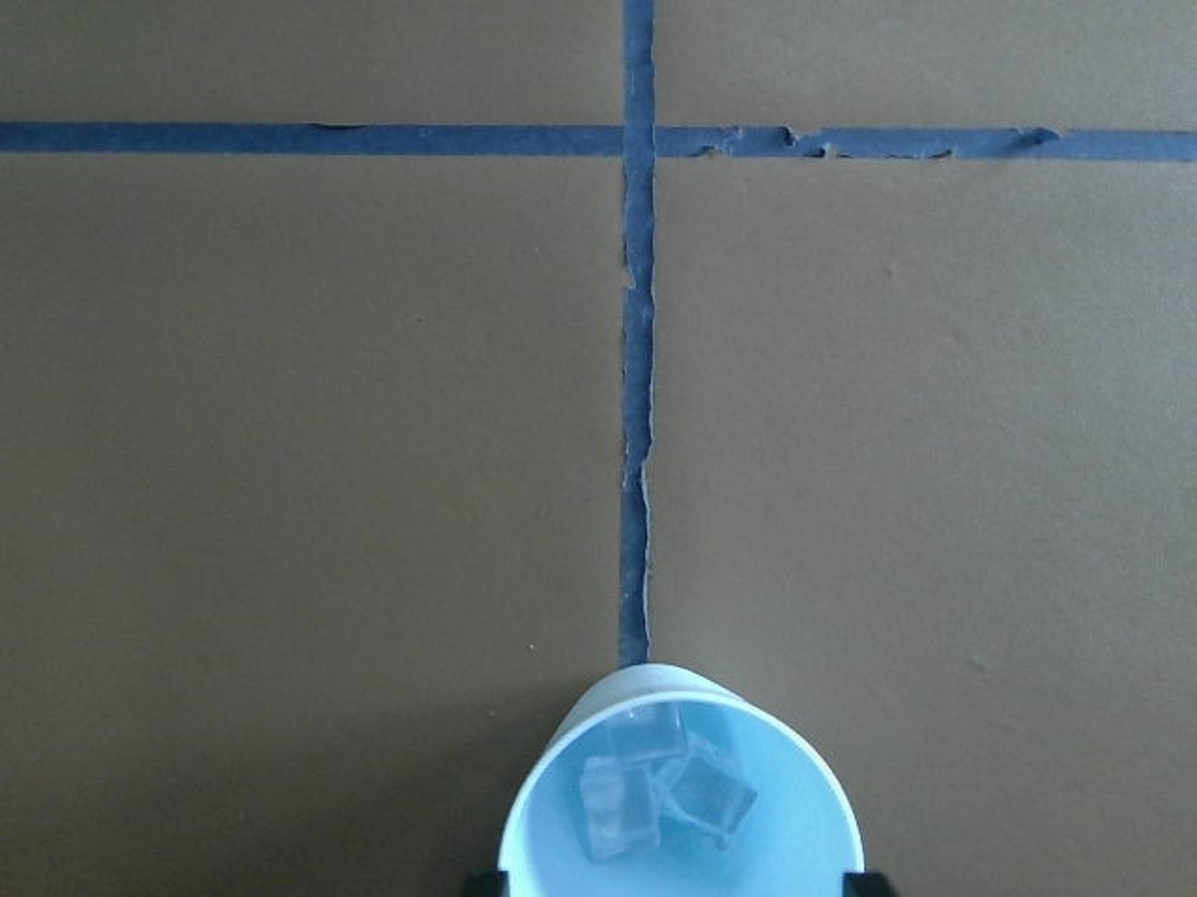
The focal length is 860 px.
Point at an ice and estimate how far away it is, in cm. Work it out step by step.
Pixel: (621, 804)
Edge pixels: (613, 757), (628, 853)
Span in pixels = √((628 - 613)² + (853 - 757)²) = 97 px
Actual span ≈ 2.8 cm
Depth = focal length · actual span / span in pixels = 860 · 2.8 / 97 = 24.8 cm
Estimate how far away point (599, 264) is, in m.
0.272
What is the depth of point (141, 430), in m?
0.268
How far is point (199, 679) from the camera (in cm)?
26.5
